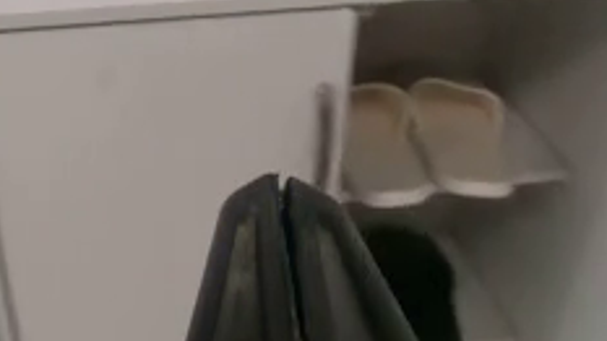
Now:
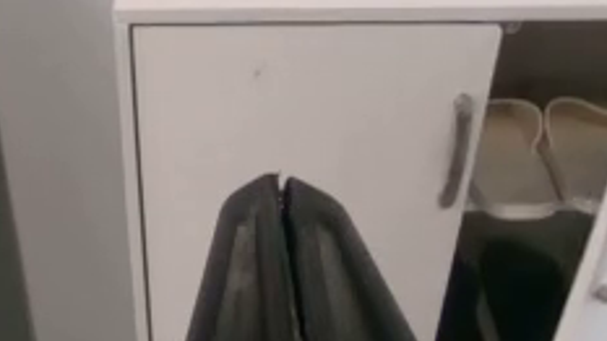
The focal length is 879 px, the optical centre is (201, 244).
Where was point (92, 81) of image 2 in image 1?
out of view
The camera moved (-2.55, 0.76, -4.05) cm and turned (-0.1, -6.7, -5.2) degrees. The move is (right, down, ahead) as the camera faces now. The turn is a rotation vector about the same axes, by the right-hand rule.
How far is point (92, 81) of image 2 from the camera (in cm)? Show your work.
In image 1: out of view, so can't triangulate
Estimated depth ≈ 90.7 cm
